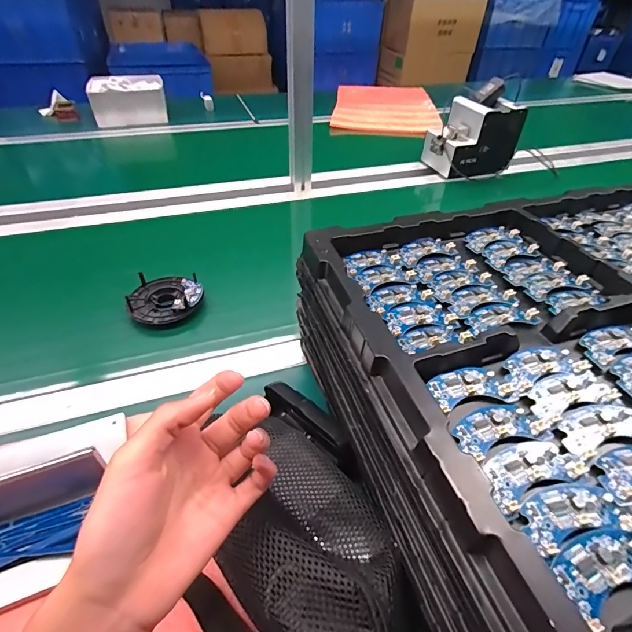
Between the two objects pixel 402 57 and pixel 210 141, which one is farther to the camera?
pixel 402 57

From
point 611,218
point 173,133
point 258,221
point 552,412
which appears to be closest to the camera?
point 552,412

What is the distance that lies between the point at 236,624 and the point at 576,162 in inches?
48.59

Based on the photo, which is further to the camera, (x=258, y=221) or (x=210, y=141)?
(x=210, y=141)

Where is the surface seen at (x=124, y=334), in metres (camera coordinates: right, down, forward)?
(-0.259, 0.025, 0.516)

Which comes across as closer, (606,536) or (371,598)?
(606,536)

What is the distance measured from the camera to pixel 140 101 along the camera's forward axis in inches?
43.61

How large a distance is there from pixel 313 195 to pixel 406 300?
0.583 metres

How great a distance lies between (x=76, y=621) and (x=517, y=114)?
3.391 feet

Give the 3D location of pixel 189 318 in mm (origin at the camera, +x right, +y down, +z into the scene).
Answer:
(-175, 4, 532)

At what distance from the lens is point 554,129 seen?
1428 mm

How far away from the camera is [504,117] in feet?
2.724

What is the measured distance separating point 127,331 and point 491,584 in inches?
19.20

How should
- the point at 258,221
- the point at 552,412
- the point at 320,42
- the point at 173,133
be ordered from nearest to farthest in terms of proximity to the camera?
the point at 552,412, the point at 258,221, the point at 173,133, the point at 320,42

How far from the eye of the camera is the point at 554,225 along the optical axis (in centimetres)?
43.8

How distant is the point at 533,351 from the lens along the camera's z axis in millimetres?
291

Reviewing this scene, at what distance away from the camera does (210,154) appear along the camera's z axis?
49.28 inches

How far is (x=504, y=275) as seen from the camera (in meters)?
0.369

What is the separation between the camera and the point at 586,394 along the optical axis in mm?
264

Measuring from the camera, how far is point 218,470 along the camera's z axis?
226mm

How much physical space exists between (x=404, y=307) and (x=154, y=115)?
112.7cm

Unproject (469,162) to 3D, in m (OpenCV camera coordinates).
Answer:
(0.350, -0.352, 0.877)

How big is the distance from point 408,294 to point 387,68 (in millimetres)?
2669
